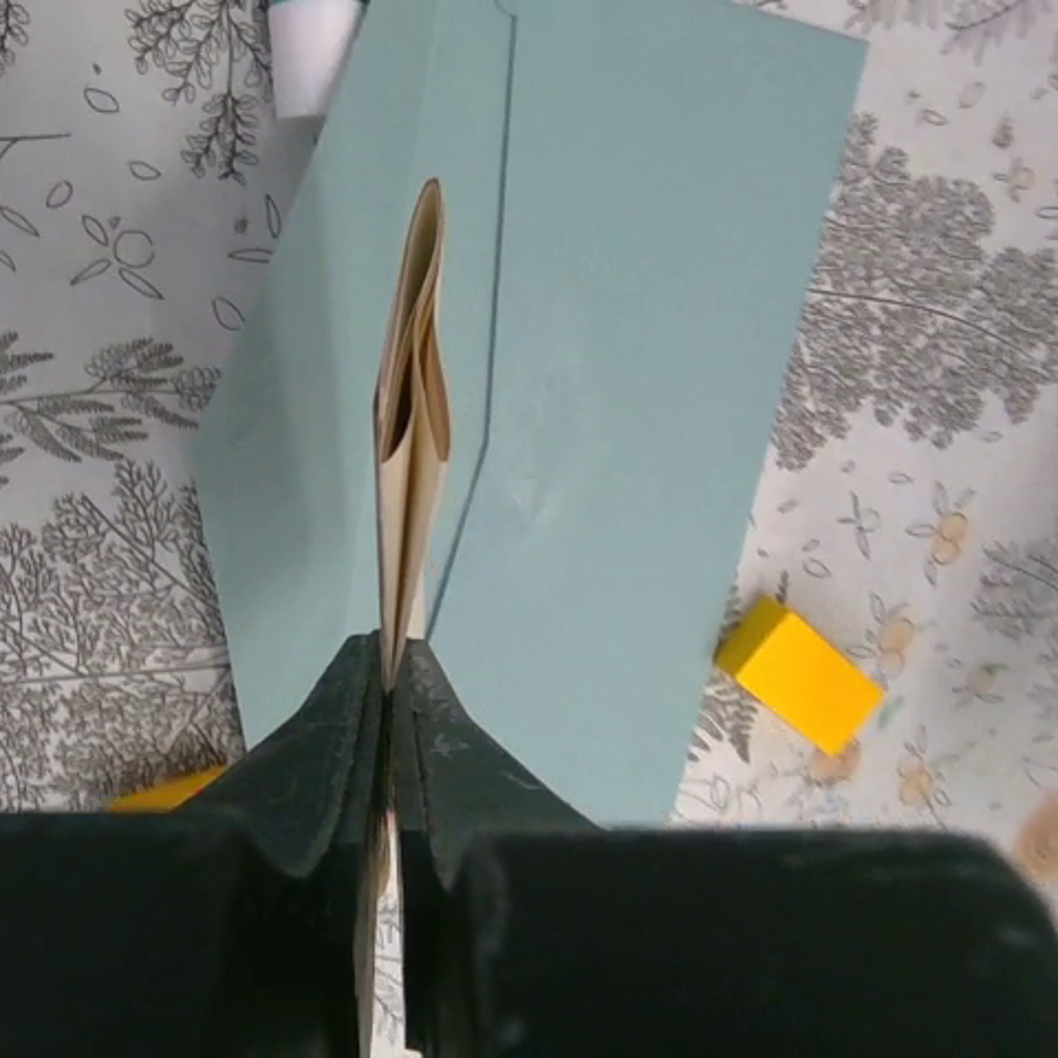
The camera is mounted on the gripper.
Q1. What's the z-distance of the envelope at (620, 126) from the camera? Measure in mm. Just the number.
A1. 221

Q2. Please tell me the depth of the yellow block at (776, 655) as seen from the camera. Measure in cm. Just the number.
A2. 26.5

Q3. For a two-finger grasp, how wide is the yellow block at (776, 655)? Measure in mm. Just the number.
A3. 24

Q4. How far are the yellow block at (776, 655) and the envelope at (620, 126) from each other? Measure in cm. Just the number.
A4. 14.7

